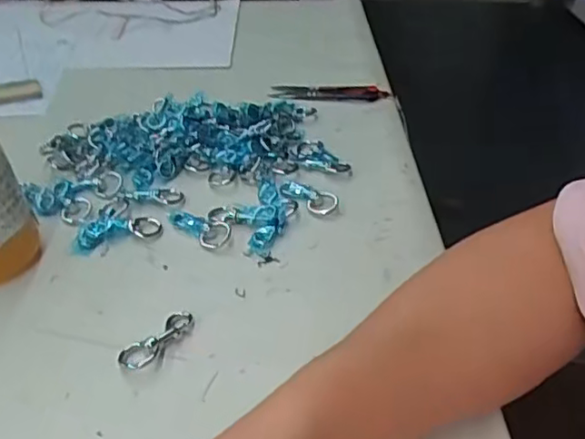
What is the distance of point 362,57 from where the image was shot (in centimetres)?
72.7

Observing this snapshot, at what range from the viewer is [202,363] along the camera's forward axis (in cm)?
34.9

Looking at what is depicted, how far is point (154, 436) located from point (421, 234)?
226 mm

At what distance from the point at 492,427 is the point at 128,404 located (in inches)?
7.26

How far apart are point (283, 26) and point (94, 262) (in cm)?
46.0

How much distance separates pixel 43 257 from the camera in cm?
42.5

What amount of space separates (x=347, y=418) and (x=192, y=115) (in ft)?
1.235

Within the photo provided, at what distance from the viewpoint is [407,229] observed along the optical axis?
441mm

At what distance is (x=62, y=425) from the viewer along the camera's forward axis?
0.317 metres

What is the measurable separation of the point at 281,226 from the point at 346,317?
0.308 ft

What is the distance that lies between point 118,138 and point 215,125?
0.276 feet

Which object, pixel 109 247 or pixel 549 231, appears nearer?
pixel 549 231

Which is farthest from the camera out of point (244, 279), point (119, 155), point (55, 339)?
point (119, 155)

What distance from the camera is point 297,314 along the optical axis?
378 millimetres

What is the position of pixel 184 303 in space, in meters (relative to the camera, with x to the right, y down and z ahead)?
(-0.066, 0.052, 0.384)

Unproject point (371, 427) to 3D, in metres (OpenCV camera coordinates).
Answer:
(0.033, 0.087, 0.259)

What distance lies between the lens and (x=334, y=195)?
0.464m

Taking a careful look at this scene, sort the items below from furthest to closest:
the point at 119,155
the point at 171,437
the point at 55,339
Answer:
the point at 119,155
the point at 55,339
the point at 171,437

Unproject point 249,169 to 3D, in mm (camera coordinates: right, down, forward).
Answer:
(-34, -40, 494)

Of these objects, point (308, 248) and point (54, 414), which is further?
point (308, 248)

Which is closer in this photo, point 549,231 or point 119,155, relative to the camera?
point 549,231

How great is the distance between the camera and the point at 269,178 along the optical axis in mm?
490

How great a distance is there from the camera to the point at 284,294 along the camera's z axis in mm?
392
